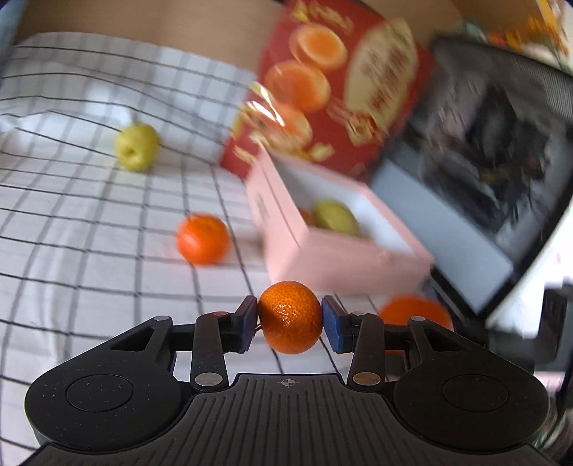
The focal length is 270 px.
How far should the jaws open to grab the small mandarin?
Around 31 millimetres.

